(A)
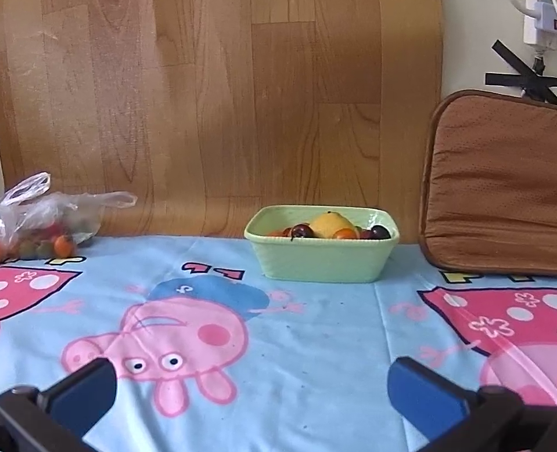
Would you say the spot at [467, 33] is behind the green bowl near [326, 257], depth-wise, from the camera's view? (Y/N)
Y
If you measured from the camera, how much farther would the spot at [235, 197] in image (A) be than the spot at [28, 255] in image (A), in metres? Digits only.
0.121
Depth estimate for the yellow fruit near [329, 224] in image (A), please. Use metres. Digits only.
0.493
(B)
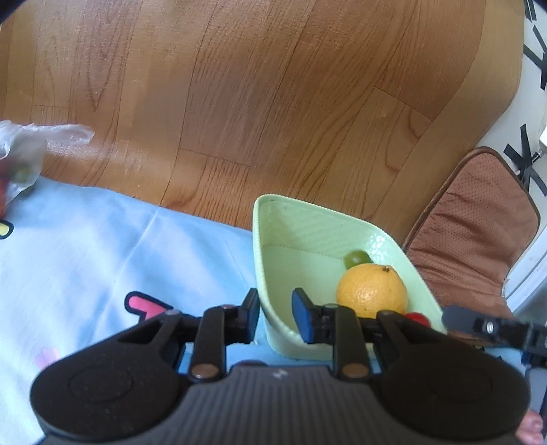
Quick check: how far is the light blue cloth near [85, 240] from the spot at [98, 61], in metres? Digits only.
0.207
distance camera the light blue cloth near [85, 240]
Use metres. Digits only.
0.174
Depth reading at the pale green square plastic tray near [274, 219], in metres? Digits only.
0.255
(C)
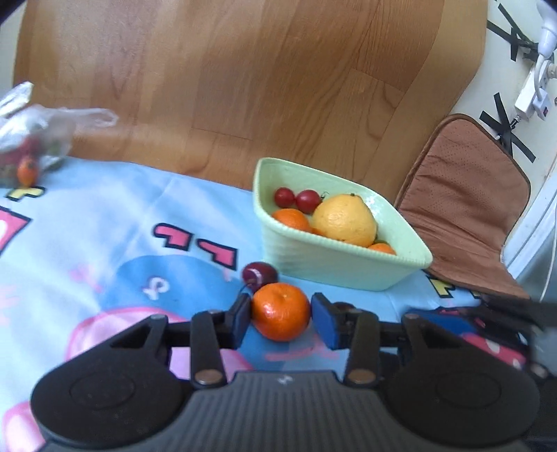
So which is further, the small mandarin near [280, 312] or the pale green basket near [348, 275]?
pale green basket
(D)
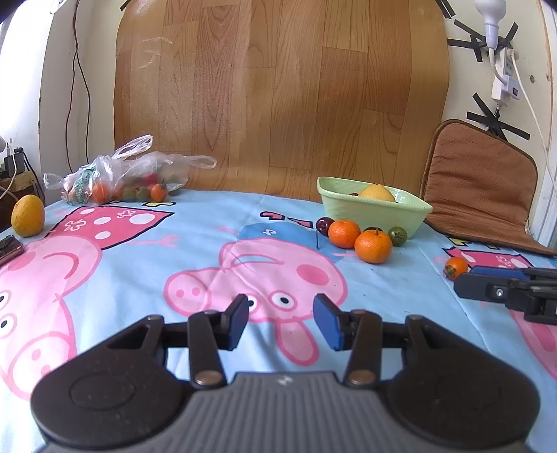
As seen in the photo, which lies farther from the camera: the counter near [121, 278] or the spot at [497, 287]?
counter near [121, 278]
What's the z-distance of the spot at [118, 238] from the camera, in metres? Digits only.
0.268
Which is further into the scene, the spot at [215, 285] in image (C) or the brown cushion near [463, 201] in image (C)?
brown cushion near [463, 201] in image (C)
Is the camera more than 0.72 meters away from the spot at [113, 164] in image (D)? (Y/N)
N
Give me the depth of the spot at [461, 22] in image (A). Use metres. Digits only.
0.540
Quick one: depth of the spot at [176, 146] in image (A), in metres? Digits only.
0.644
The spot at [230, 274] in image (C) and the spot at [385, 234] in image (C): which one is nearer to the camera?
spot at [230, 274] in image (C)
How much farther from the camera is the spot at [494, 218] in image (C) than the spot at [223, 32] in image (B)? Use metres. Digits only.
0.232
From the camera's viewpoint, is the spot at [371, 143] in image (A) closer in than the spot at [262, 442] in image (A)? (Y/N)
N
